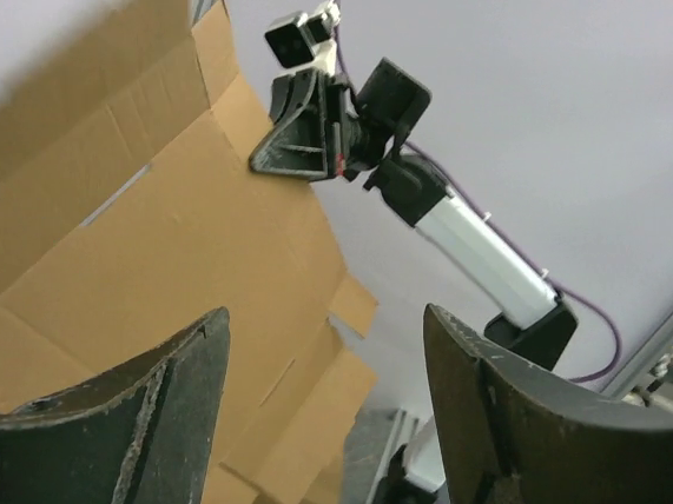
Seen from the camera, of pixel (58, 292) and pixel (103, 33) the further one is pixel (58, 292).
The distance between the lens and pixel (592, 22) is 72.6 cm.
Pixel (318, 278) and pixel (146, 21) are 28.7 cm apart.
The camera is separated from pixel (475, 457) by 9.7 cm.
